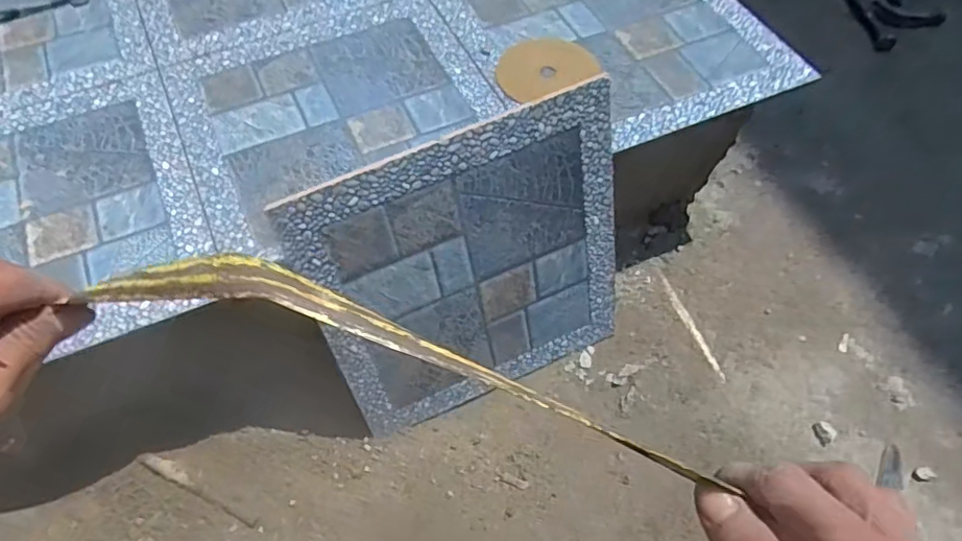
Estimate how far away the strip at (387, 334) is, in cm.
23.5
